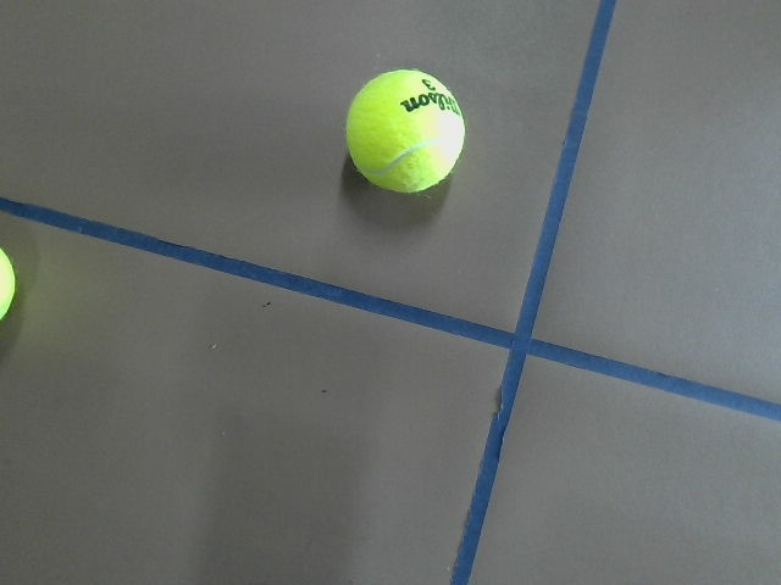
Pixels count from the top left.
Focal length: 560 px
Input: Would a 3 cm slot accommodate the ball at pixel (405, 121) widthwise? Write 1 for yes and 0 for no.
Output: 0
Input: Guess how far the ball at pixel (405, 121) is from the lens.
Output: ~29.8 cm
